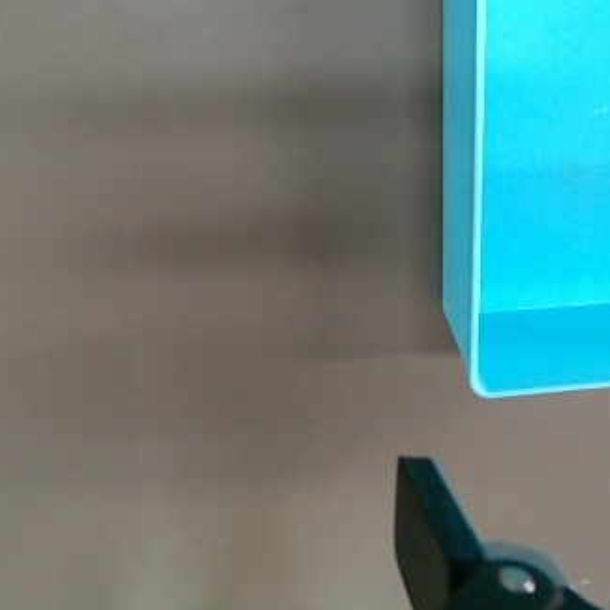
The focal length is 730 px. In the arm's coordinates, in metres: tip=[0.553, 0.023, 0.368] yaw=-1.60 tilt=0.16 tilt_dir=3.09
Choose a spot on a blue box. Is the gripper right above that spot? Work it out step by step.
Blue box: pixel (458, 134)
Where the gripper would land: (218, 153)
Gap right in the image ≈ 0.156 m
Gap up in the image ≈ 0.021 m
Image right, in the arm's axes = (cos(yaw), sin(yaw)) = (cos(-1.60), sin(-1.60)) = (-0.029, -1.000)
Image up, in the arm's axes = (-sin(yaw), cos(yaw)) = (1.000, -0.029)
Move = gap right × image right + gap up × image up = 0.156 × (-0.029, -1.000) + 0.021 × (1.000, -0.029) = (0.016, -0.157) m
New position = tip + move = (0.553, 0.023) + (0.016, -0.157) = (0.569, -0.134) m
Distance to move = √(0.016² + (-0.157)²) = 0.158 m
Lined up (within 0.02 m)? 0.158 ≥ 0.02, so no
